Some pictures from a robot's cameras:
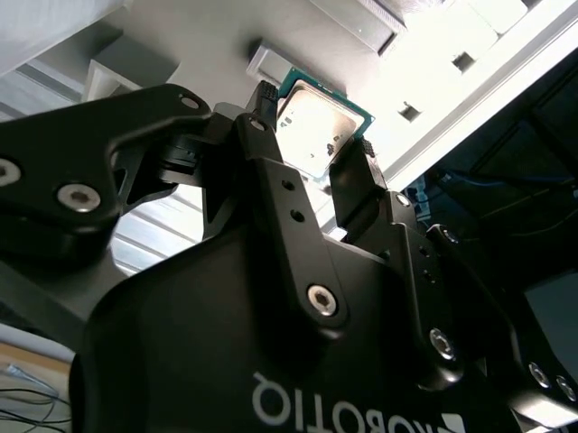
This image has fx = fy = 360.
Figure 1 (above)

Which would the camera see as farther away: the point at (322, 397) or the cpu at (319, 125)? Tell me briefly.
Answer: The cpu at (319, 125) is the more distant one.
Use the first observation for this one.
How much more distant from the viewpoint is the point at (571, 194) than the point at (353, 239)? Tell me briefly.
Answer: Around 108.4 cm, I think.
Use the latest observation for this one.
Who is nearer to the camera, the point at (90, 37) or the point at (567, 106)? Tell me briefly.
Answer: The point at (90, 37) is closer to the camera.
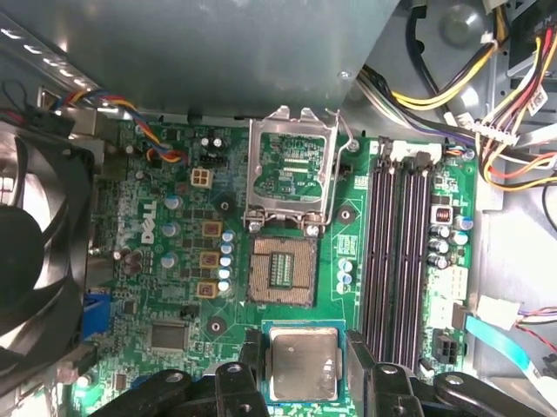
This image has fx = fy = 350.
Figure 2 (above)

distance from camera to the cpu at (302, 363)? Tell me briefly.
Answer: 15.4 cm.
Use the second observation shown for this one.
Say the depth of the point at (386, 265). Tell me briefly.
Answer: I'd estimate 20.9 cm.
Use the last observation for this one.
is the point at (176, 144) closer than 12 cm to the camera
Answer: No.
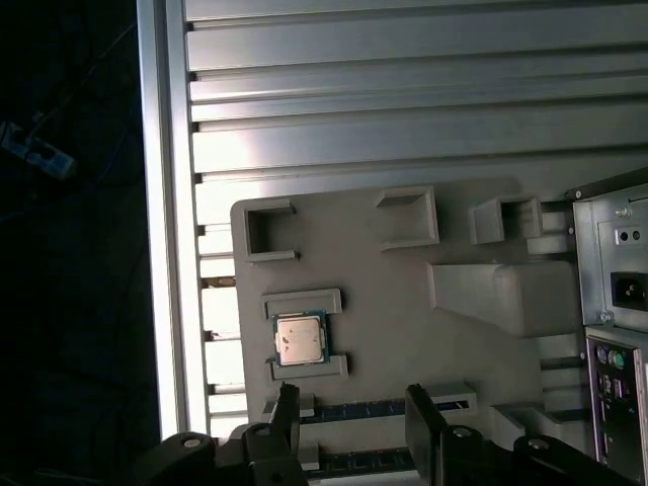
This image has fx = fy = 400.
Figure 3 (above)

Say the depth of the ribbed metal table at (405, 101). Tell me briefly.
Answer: It's 30.7 cm away.
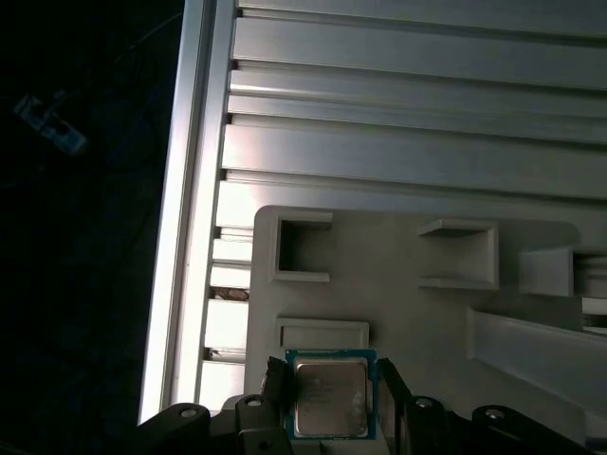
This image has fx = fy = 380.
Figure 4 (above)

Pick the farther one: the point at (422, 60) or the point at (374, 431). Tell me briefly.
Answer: The point at (422, 60) is more distant.
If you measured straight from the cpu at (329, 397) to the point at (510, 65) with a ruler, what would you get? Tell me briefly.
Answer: Close to 25.9 cm.
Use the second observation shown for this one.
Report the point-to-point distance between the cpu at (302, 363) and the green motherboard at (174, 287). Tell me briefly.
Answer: That's roughly 9.7 cm.
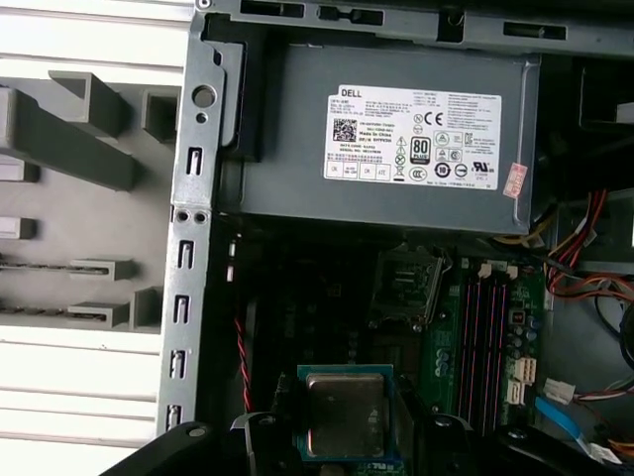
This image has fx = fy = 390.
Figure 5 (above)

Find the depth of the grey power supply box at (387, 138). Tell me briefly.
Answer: Somewhere near 17.3 cm.
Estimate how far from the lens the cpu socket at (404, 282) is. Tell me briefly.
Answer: 31.3 cm from the camera.
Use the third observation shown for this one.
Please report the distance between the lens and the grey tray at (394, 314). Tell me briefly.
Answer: 29.4 cm, roughly.
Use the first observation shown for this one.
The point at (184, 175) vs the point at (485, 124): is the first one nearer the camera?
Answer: Yes.
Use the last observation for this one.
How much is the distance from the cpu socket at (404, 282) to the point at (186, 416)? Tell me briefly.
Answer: I'd say 20.3 cm.
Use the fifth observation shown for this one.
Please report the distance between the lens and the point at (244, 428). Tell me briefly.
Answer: It's roughly 11.3 cm from the lens.
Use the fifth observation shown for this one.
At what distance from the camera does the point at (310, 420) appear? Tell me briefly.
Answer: Somewhere near 15.1 cm.
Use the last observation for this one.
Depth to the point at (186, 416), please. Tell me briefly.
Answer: It's about 15.6 cm away.
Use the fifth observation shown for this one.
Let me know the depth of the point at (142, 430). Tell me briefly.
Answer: I'd estimate 33.1 cm.
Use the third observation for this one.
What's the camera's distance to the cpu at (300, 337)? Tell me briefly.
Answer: It's about 28.0 cm away.
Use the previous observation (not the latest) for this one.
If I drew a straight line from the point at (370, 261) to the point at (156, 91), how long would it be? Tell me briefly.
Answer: Straight line: 110.0 cm.
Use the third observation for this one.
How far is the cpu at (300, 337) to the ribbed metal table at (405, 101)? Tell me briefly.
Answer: Straight line: 19.4 cm.
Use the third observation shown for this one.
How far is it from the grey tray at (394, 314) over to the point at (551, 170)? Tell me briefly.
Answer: It's about 16.4 cm.
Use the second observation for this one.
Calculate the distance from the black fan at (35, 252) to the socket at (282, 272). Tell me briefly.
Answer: Best guess: 12.6 cm.
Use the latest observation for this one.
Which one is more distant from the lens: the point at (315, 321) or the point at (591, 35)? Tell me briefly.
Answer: The point at (315, 321) is the more distant one.
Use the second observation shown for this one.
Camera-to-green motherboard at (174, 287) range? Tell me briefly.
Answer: Looks like 21.2 cm.
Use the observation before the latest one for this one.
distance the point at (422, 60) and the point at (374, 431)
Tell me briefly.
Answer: Around 24.0 cm, point to point.
